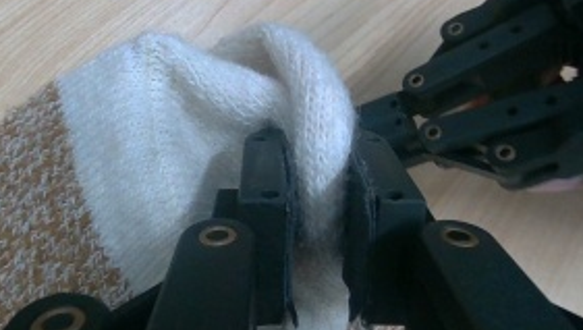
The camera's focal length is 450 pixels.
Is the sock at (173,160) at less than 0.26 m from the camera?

Yes

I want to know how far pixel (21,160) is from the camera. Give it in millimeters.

Close to 167 mm.

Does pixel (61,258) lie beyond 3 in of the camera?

Yes

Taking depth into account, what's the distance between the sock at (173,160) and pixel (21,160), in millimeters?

I'd say 73 mm.

